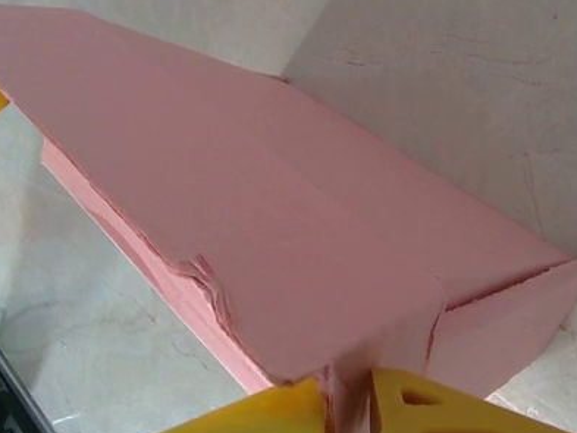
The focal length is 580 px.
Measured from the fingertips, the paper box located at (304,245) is 3 cm away.
